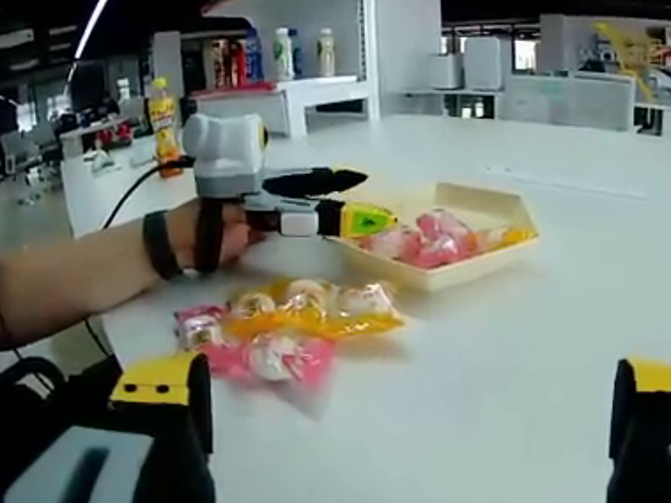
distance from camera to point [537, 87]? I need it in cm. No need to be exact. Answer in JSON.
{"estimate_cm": 100}
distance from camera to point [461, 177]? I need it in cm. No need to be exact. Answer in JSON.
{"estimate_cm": 56}
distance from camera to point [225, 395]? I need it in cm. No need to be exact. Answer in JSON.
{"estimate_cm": 23}
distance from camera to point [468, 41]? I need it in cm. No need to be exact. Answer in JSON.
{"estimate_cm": 221}
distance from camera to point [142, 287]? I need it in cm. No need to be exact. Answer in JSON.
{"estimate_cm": 34}
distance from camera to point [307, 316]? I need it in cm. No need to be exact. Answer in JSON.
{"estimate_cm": 27}
